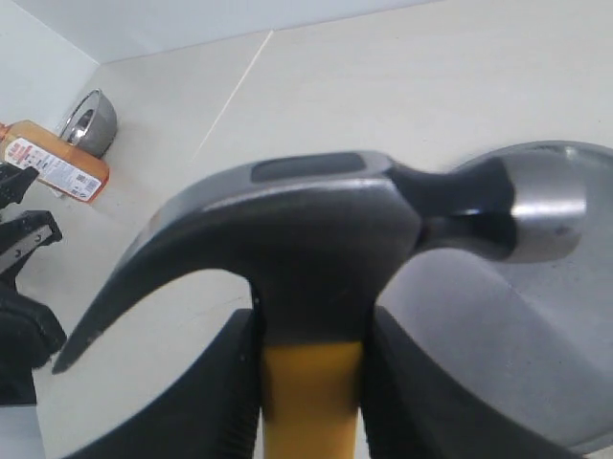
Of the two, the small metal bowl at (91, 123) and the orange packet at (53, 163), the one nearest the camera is the orange packet.
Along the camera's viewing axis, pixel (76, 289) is 33.9 inches out.
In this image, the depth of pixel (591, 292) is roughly 10.8 inches.
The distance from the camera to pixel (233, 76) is 33.5 inches.
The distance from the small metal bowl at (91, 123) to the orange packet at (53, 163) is 7.5 inches.
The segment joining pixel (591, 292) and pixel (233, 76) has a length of 27.8 inches.
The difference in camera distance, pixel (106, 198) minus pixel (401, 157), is 21.9 inches.
